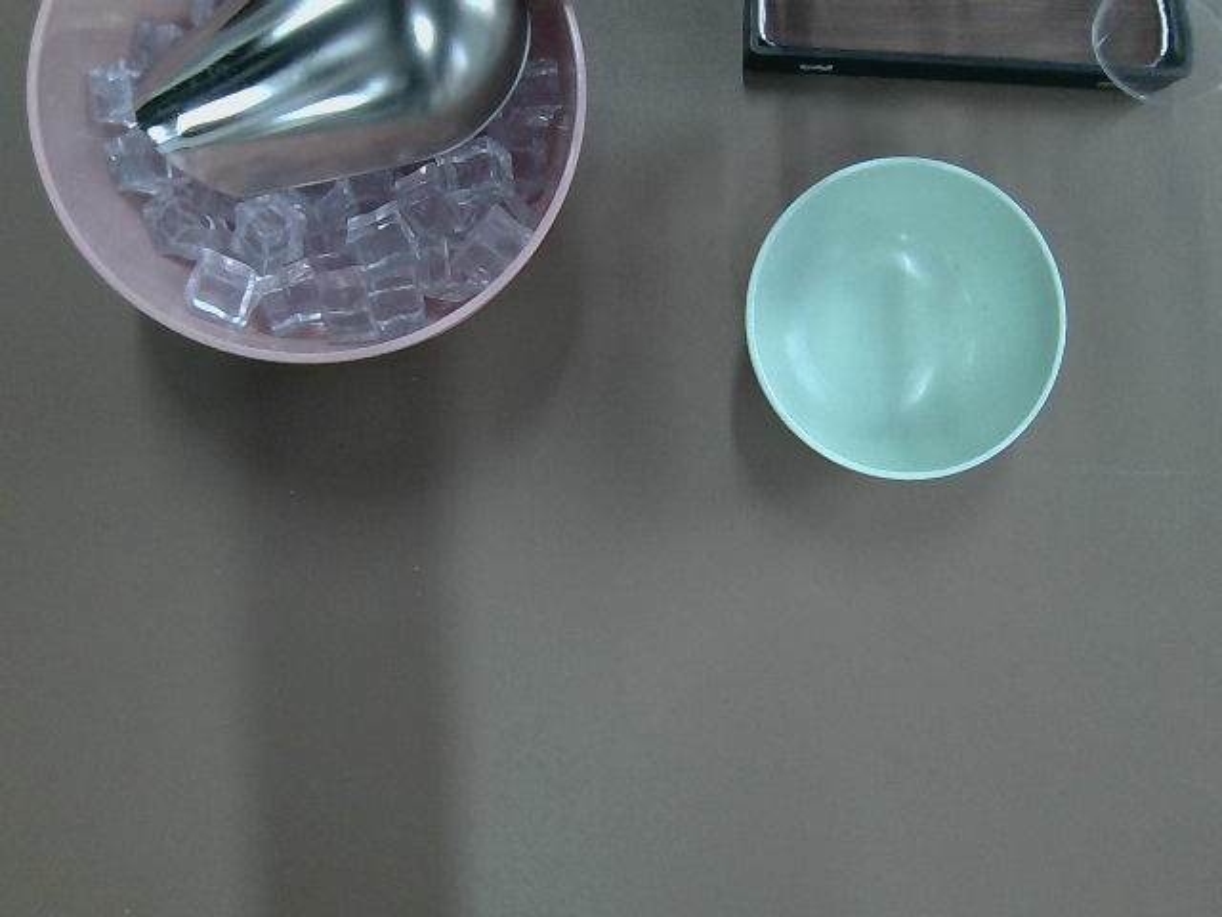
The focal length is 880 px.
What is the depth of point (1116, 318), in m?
0.431
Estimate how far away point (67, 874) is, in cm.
39.5
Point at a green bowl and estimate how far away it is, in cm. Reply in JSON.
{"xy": [905, 297], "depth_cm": 41.7}
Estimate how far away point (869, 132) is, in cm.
42.9
